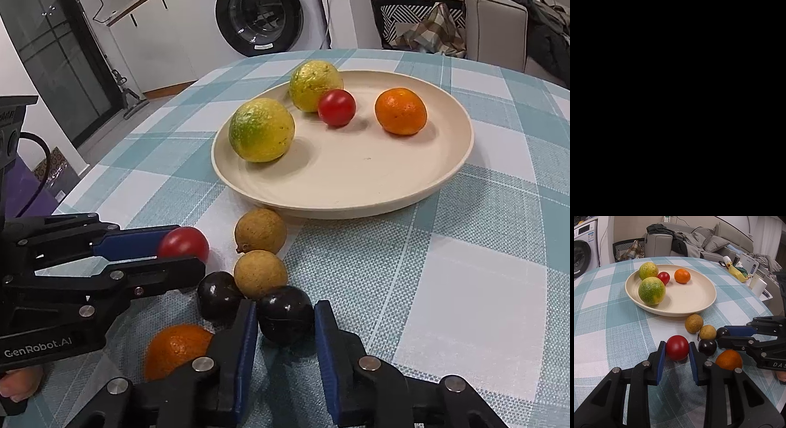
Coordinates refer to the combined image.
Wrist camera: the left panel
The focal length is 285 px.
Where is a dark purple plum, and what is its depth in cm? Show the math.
Pixel: (285, 314)
Opposite edges: (279, 286), (293, 344)
Apparent span = √((293 - 279)² + (344 - 286)²) = 60 px
Physical span ≈ 2.6 cm
Depth = focal length × physical span / apparent span = 285 × 2.6 / 60 = 12.3 cm
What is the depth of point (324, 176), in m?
0.196
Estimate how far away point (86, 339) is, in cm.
8.8
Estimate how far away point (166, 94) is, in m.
2.038
